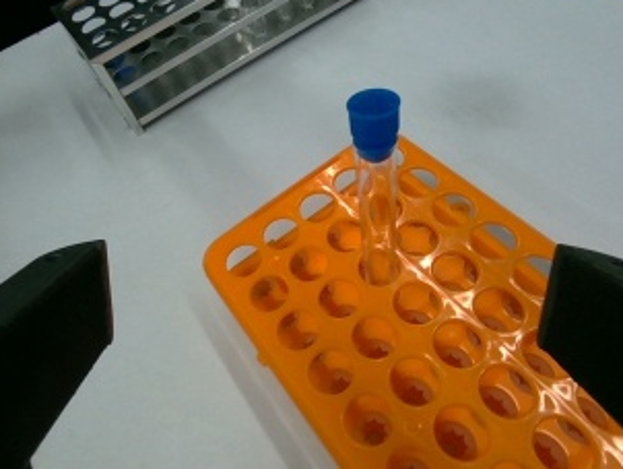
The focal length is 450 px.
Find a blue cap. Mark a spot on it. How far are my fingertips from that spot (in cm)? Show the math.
Where the fingertips would meet: at (313, 255), depth ≈ 11.2 cm
Blue cap: at (374, 104), depth ≈ 13.6 cm
Forward = object depth − fingertip depth = 13.6 − 11.2 = 2.4 cm
Right of the fingertips ≈ 2.1 cm
Down from the fingertips ≈ -4.4 cm
Distance = √(forward² + right² + down²) = √(2.4² + 2.1² + (-4.4)²) = 5.4 cm
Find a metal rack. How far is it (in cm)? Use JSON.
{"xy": [168, 29], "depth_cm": 33.6}
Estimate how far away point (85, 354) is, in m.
0.082
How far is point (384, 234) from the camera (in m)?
0.174
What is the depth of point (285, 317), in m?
0.192
